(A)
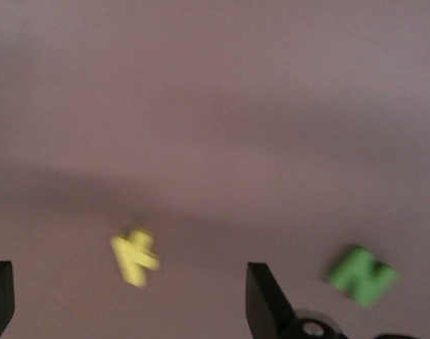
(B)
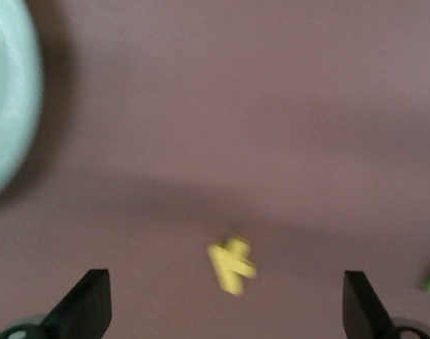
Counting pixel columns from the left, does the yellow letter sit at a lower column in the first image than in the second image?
yes

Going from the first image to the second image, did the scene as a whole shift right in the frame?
yes

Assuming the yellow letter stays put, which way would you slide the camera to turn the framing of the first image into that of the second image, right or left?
left

